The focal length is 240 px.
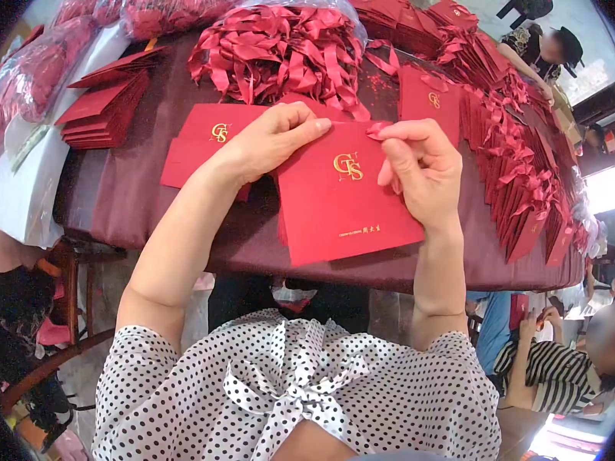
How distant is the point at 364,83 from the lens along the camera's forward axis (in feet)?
1.226

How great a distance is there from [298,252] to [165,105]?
1.076 feet

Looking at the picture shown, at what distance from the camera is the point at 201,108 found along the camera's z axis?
0.299 meters

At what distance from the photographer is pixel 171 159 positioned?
0.277 meters

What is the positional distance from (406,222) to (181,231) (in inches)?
8.90

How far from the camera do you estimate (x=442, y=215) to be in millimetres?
189

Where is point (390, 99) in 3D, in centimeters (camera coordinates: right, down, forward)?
(15.5, -24.6, 37.4)

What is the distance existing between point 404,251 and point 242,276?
0.353 meters

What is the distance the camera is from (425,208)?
0.611 feet

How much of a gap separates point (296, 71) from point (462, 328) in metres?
0.457

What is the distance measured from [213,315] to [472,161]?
68.4cm

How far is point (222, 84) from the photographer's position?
0.967 ft

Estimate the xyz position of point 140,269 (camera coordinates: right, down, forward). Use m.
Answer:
(-0.188, 0.044, 0.214)

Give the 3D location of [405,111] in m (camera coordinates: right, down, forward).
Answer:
(0.170, -0.207, 0.347)

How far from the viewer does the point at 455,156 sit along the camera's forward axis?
15.5 centimetres

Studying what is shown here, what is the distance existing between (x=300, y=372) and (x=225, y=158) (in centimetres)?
20.4

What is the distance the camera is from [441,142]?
152 millimetres

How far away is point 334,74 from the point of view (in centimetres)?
30.7
